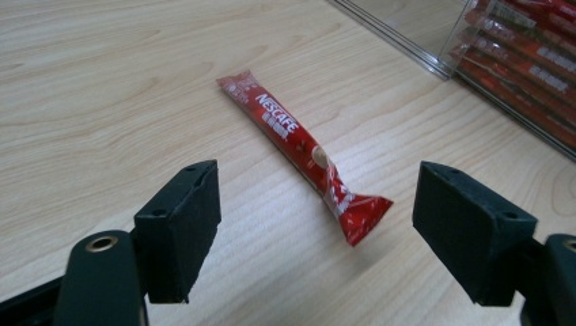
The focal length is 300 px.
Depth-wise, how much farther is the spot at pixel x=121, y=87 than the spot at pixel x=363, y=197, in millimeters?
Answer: Depth difference is 61 mm.
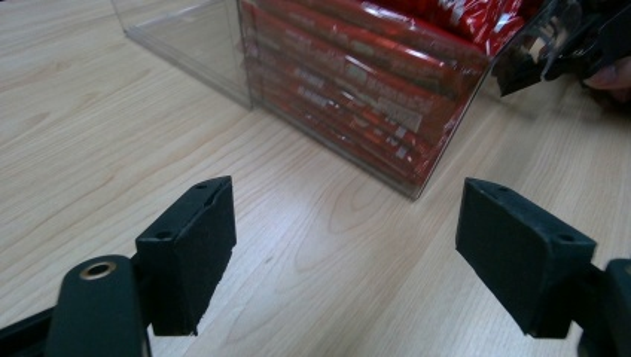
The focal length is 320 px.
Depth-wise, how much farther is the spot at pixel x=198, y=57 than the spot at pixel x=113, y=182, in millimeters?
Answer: Depth difference is 80 mm.
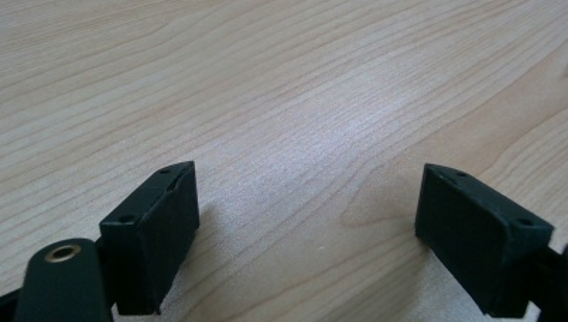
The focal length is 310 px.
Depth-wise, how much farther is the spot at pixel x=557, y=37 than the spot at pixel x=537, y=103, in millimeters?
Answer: Depth difference is 21 mm.
